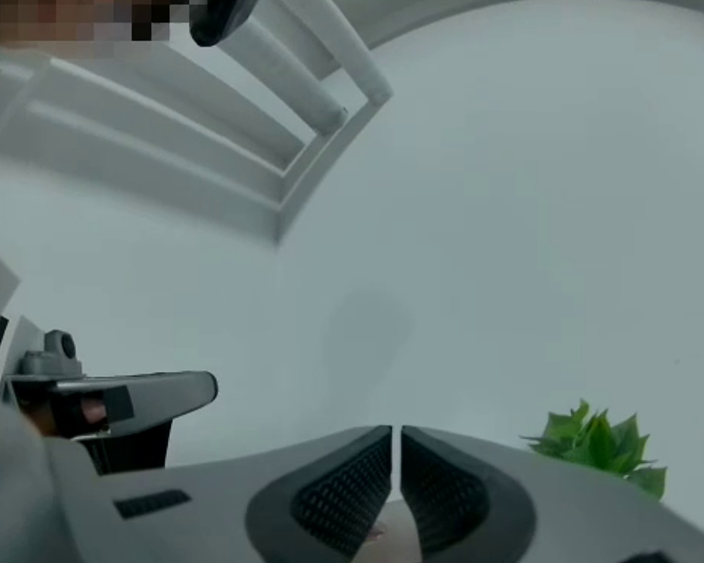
Query: Camera-to-surface at (411, 330) range?
a: 66.5 cm b: 97.2 cm c: 45.5 cm
Result: c
Query: Figure out whether the surface at (336, 133) or the surface at (461, 342) is nearer the camera.
a: the surface at (336, 133) b: the surface at (461, 342)
Result: b
Query: distance from camera to the surface at (291, 144)?
a: 41.5 cm b: 87.8 cm
Result: b
Query: Give me the direct distance from the surface at (406, 197) to the surface at (336, 133).
a: 21.7 cm b: 45.0 cm c: 10.5 cm
Result: b
